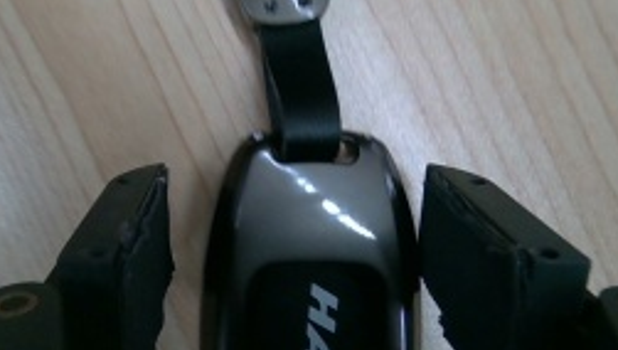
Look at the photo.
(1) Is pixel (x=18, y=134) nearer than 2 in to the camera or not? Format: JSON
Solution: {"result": false}
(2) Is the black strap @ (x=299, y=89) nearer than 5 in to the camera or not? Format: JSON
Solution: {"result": true}
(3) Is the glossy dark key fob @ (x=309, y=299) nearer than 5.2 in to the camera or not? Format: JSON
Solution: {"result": true}
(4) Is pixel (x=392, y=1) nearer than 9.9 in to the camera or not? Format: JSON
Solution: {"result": true}
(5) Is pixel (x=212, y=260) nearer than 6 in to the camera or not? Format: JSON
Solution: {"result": true}
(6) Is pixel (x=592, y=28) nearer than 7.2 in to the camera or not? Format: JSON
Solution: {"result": true}
